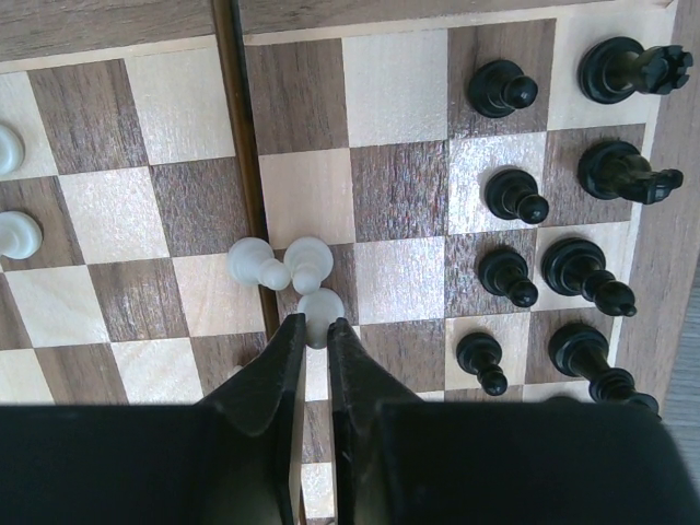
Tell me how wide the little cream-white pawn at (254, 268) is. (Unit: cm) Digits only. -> 1.9
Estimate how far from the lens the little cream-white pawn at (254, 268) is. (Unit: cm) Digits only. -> 14.7
